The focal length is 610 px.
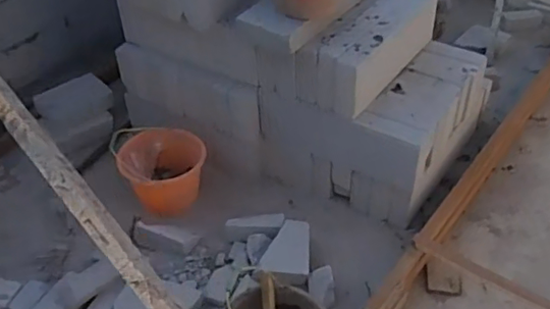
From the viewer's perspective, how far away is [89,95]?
237.3cm

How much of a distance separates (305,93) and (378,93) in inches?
9.07

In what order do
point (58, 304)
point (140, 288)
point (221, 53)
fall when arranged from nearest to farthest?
point (140, 288) → point (58, 304) → point (221, 53)

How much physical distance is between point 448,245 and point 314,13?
0.807m

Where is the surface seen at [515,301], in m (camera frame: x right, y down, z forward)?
(0.704, 0.429, 1.727)

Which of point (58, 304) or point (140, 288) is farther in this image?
point (58, 304)

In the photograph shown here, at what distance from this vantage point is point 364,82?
173.4 centimetres

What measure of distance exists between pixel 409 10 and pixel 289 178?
685 mm

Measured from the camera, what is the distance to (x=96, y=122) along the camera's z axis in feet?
7.524

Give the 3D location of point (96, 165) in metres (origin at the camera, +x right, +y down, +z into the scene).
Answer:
(-0.610, 0.041, 2.099)

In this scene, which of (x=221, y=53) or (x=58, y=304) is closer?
(x=58, y=304)

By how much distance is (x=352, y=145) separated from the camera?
1.955 meters

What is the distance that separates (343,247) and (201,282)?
21.73 inches

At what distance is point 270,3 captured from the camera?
1.873 metres

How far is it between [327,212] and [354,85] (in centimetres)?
56.3

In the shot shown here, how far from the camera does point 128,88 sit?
2.252 m

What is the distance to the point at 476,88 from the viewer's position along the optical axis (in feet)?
6.728

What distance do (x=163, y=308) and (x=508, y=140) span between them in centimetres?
194.1

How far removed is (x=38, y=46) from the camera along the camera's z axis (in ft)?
8.030

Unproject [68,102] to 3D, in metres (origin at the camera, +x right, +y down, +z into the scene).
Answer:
(-0.780, -0.194, 2.340)

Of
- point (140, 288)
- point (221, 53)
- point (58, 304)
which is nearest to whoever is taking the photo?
point (140, 288)

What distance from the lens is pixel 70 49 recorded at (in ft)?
8.335
